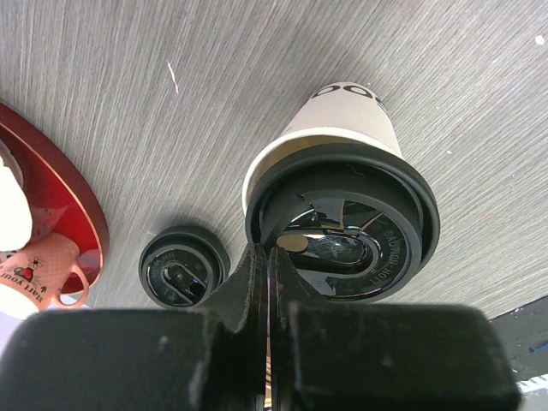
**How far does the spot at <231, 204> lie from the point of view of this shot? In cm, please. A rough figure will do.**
32

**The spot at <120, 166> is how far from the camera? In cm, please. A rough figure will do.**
33

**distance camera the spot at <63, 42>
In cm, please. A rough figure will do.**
26

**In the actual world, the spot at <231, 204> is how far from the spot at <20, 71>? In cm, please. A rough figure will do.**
21

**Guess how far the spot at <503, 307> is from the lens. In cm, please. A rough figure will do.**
33

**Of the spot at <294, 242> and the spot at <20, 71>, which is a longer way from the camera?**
spot at <20, 71>

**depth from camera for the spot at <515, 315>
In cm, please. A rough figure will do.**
33

